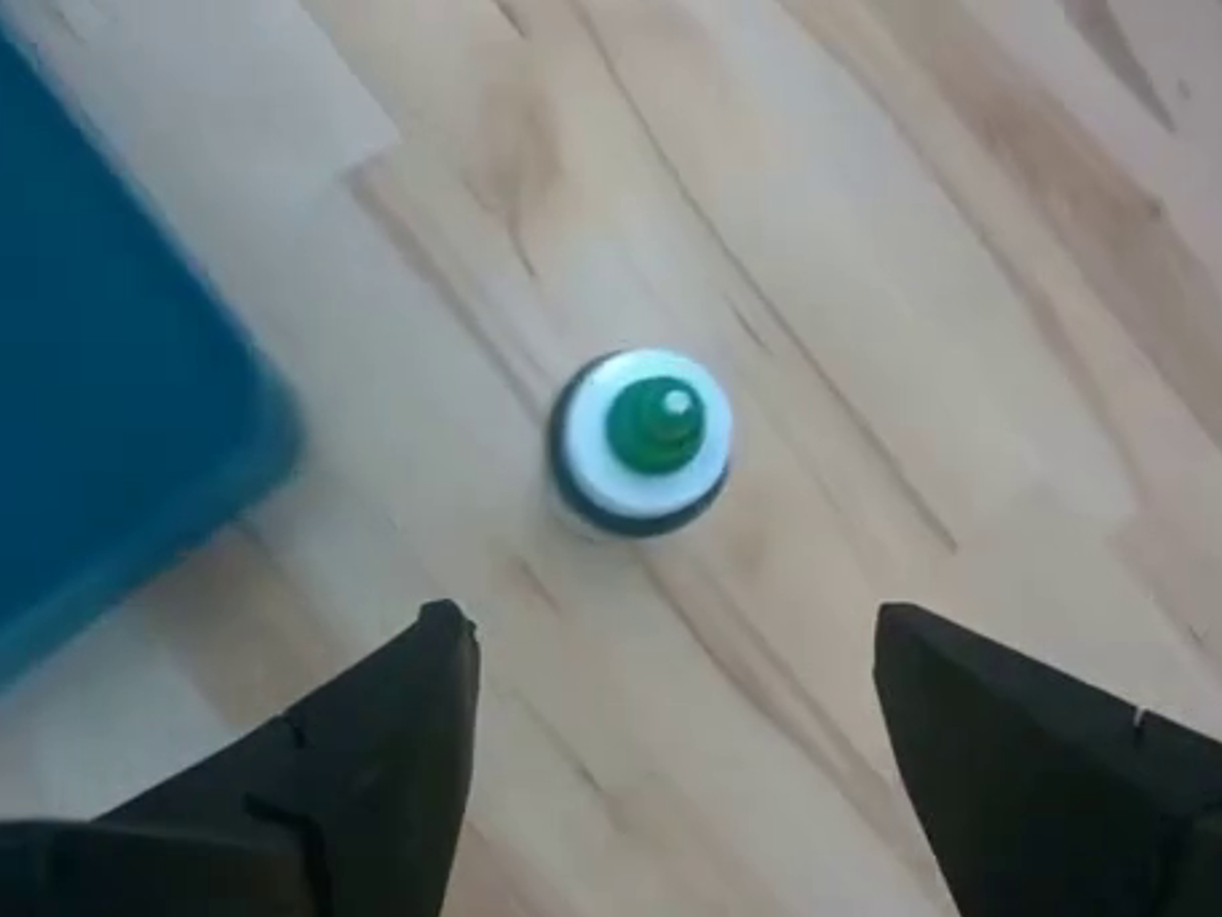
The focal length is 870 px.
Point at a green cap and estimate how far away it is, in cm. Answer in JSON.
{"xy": [656, 418], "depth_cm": 13.5}
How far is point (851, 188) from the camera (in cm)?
24.5
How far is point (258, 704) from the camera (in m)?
0.229
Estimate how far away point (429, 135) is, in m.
0.241
